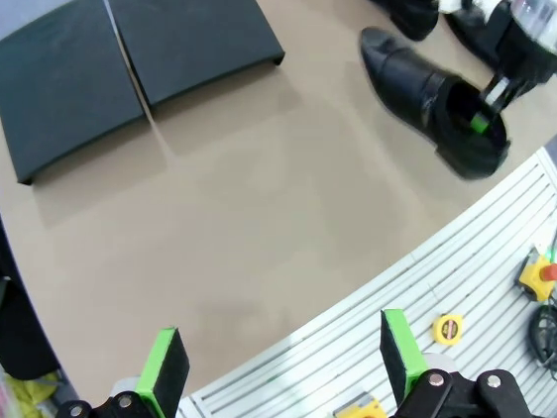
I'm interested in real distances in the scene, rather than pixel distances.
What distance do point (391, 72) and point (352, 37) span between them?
0.205m

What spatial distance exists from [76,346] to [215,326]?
20.8 centimetres

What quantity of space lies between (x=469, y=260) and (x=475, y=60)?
42.2 cm

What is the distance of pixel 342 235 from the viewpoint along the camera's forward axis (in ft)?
1.684

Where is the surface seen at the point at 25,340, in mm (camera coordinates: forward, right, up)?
(846, -767, -387)

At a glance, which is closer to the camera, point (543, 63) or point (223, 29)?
point (543, 63)

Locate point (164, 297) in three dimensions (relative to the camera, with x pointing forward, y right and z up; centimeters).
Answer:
(46.4, -15.6, -12.0)

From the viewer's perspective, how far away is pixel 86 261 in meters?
0.463

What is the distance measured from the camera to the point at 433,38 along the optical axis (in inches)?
25.20

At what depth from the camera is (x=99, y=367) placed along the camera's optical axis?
1.401 feet

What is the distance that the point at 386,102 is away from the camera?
0.483 metres

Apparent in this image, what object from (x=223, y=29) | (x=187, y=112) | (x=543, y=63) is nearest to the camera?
(x=543, y=63)

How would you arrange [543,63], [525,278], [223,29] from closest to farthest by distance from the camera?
[543,63], [223,29], [525,278]

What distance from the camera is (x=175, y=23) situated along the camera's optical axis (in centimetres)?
47.5

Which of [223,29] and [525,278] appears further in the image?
[525,278]

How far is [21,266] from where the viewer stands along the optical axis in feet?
1.463

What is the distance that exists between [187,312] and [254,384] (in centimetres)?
21.7

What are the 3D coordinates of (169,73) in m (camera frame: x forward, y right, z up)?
(0.472, -0.153, 0.193)

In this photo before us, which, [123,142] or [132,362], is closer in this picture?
[132,362]

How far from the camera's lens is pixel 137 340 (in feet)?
1.459

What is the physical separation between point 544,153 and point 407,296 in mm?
581

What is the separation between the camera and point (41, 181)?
1.579 feet

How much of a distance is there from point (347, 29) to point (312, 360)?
2.003 ft
